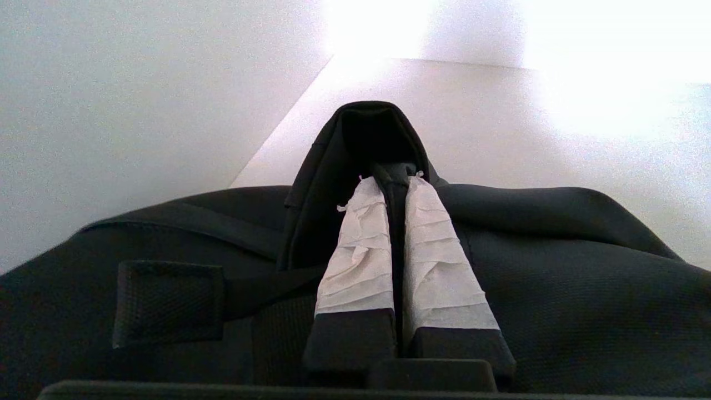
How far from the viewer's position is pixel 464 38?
41.7 centimetres
